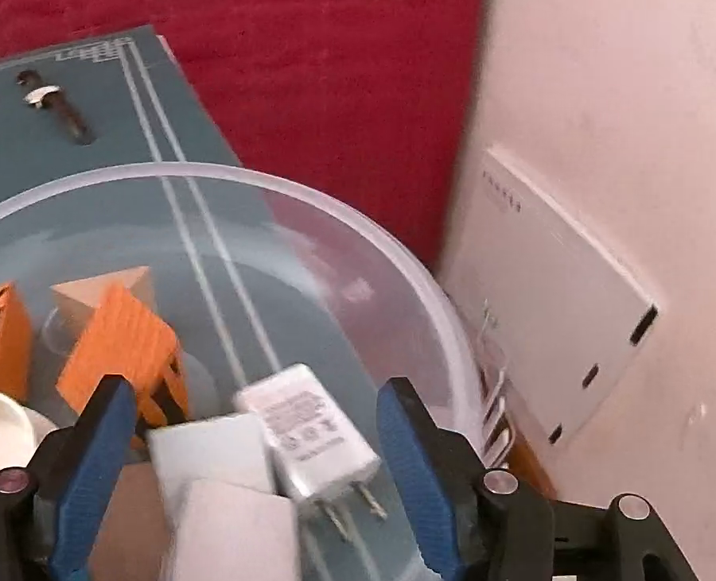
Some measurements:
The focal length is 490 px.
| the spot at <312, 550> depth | 140 millimetres |
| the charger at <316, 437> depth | 144 millimetres |
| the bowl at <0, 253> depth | 175 millimetres |
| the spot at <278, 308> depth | 208 millimetres |
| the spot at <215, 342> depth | 190 millimetres |
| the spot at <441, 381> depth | 159 millimetres |
